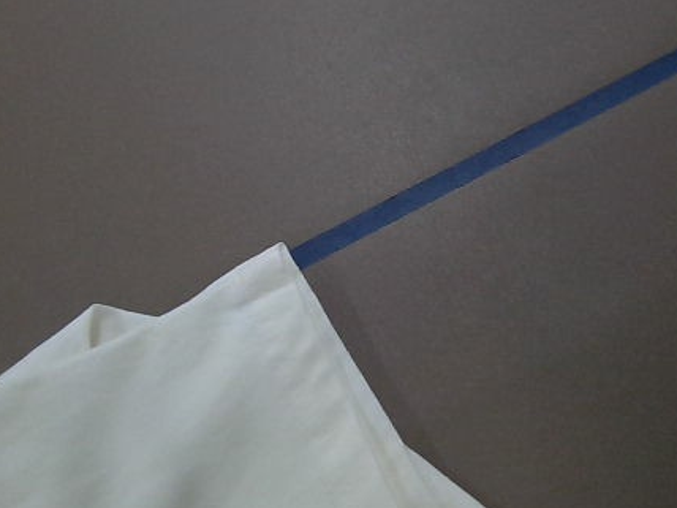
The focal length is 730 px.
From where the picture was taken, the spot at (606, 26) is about 0.309 meters away.
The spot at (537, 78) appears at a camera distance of 0.303 meters.
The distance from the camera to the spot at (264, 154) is 0.308 meters.
